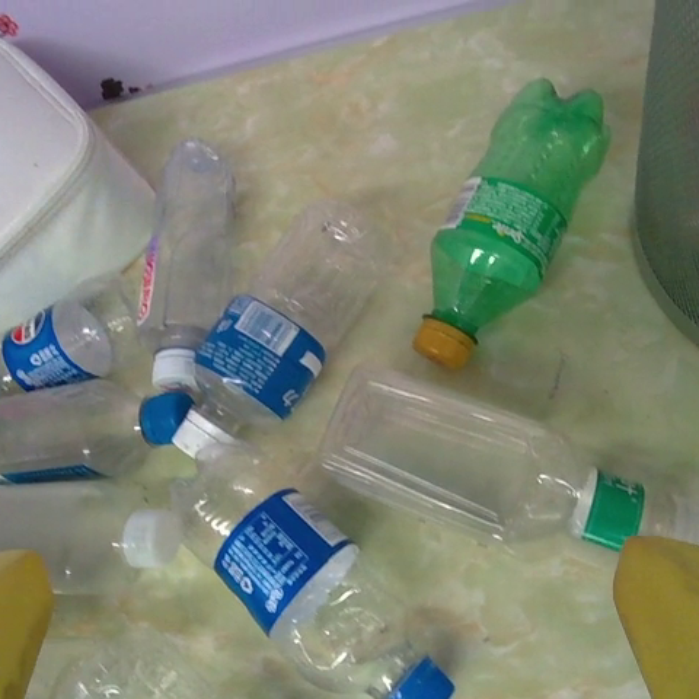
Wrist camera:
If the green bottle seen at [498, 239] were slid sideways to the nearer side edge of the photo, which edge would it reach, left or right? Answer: right
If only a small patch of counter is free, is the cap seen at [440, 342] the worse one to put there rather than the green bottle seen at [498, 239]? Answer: no
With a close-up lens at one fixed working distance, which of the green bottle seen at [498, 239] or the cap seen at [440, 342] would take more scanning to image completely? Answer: the green bottle
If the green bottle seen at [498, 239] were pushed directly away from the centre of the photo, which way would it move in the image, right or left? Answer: right
